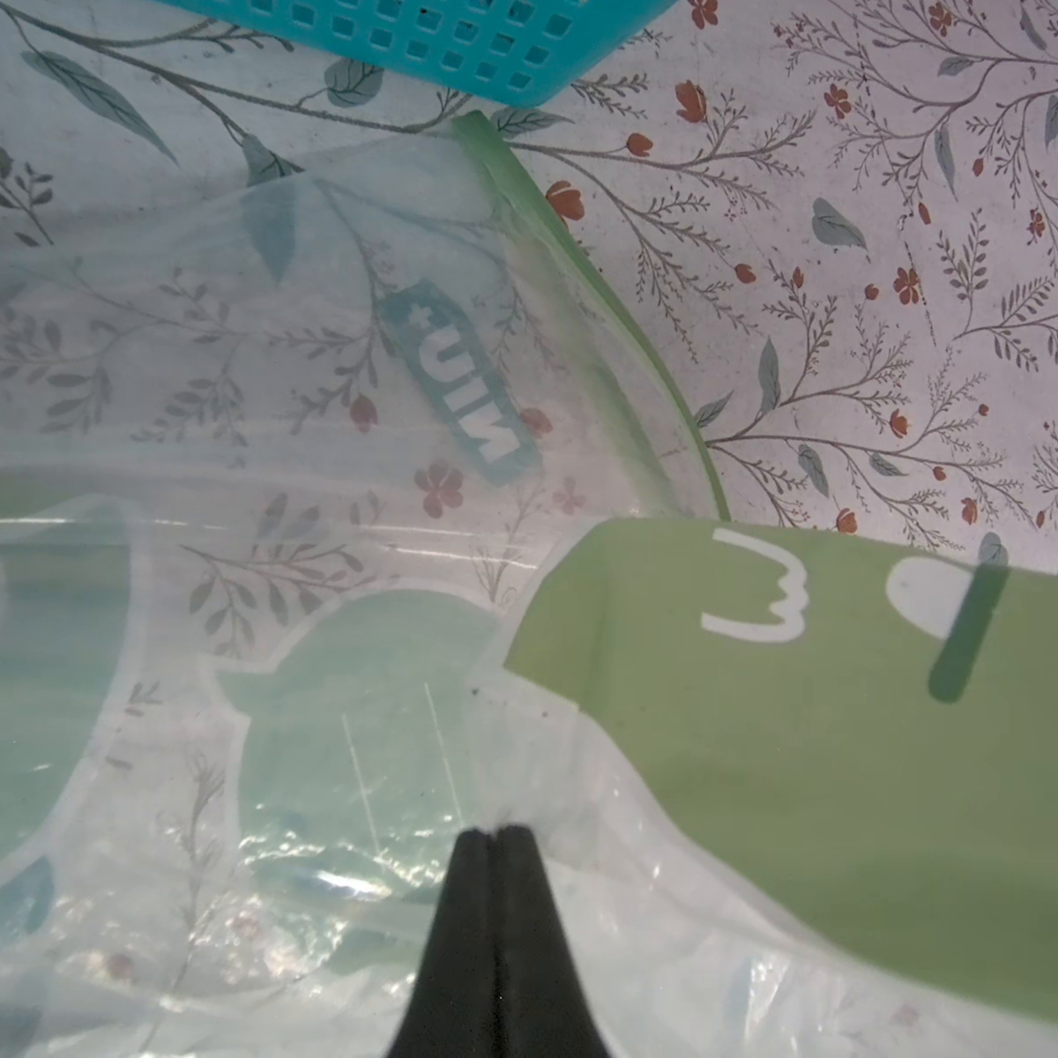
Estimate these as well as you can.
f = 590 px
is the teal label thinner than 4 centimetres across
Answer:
yes
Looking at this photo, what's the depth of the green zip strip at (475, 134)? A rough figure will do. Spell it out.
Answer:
nineteen centimetres
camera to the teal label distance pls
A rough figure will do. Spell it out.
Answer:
eighteen centimetres
